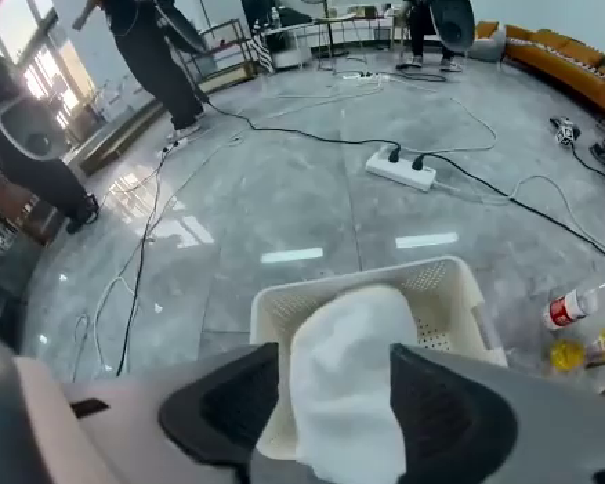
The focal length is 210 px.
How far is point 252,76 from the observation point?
2.07 m

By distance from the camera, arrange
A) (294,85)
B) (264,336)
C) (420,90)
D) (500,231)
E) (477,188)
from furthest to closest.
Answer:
(294,85)
(420,90)
(477,188)
(500,231)
(264,336)

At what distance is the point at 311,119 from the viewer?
1.02m

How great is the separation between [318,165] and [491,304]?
0.70 meters

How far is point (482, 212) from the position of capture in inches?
18.88

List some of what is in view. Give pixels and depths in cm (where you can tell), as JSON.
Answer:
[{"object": "white power strip", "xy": [401, 168], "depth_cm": 61.2}, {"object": "white terry towel", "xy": [343, 403]}, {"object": "orange sofa", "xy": [564, 54]}, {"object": "cream rectangular plastic basket", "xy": [442, 304], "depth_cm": 35.4}]

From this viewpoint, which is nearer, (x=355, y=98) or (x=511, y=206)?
(x=511, y=206)

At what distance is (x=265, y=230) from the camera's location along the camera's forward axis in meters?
0.64

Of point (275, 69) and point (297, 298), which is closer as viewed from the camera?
point (297, 298)

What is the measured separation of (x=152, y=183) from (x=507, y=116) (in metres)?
2.08

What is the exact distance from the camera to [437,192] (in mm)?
558

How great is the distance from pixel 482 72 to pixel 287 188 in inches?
91.69

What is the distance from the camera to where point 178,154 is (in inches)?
47.73

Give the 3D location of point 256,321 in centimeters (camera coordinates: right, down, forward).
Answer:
(-7.7, 12.8, 32.5)

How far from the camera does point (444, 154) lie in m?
0.65

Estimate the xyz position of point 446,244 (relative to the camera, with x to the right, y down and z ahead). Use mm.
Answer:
(372, 5, 462)

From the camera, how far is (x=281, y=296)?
1.187 ft

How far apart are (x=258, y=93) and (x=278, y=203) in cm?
151.4
